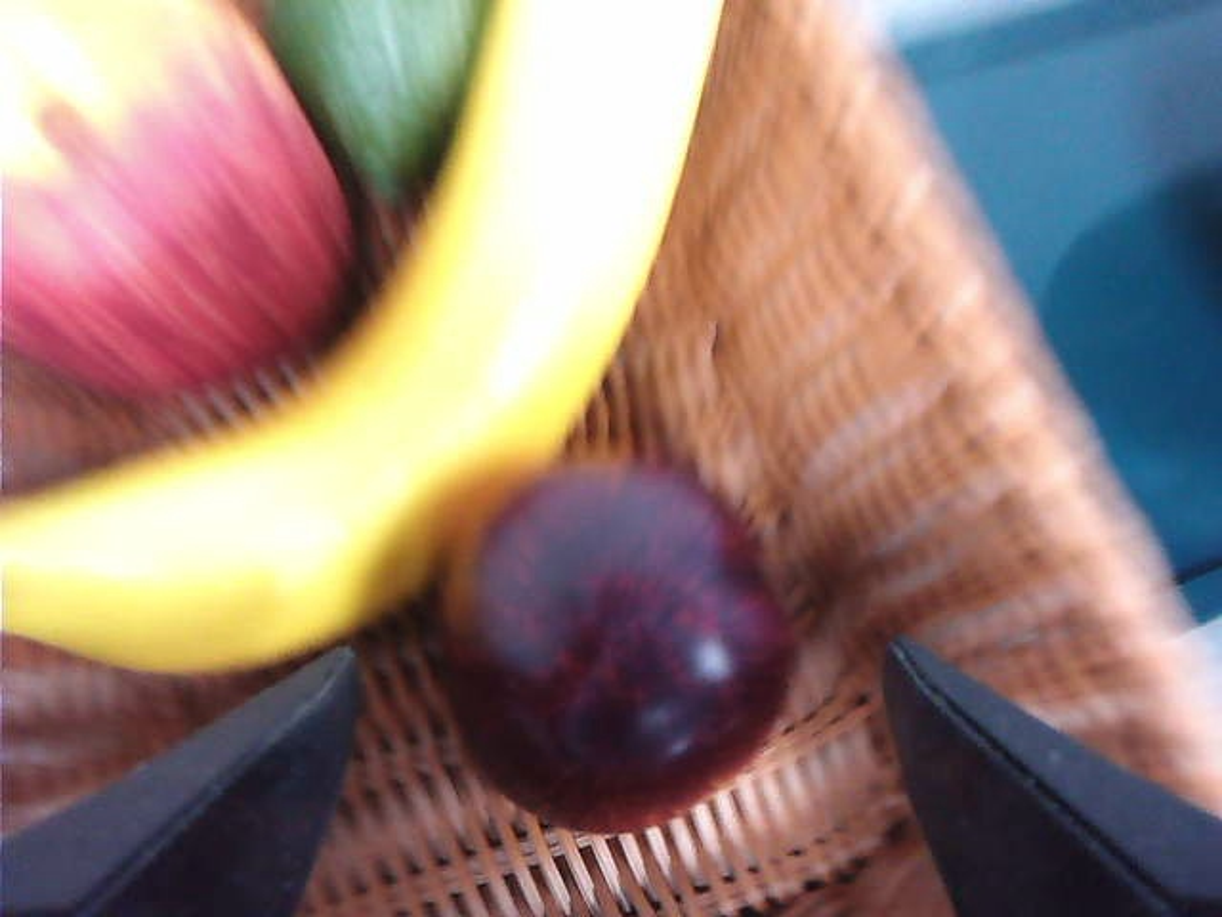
If my eyes are on the plum near x=617, y=639 and I'm where the camera is, should I glance right or left to spot the green fruit near x=375, y=67?

left

With x counting up from the image's left edge, would assigning the plum near x=617, y=639's x to the green fruit near x=375, y=67 by mistake give an x that is too large or too small?

too large

